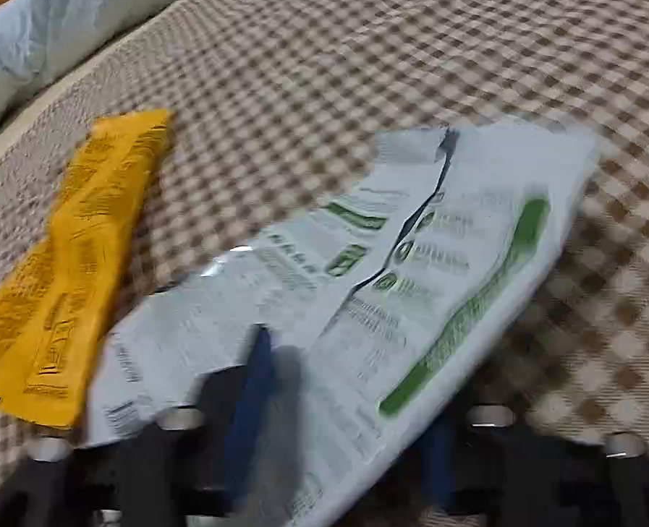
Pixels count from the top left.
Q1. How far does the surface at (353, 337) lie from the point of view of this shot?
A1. About 113 mm from the camera.

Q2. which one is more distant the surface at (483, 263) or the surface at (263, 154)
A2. The surface at (263, 154) is the more distant one.

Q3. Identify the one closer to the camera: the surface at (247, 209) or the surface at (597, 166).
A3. the surface at (597, 166)

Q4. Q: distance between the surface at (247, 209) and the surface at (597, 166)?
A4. Around 138 mm.

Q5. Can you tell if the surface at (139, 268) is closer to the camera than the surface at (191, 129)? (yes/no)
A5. yes

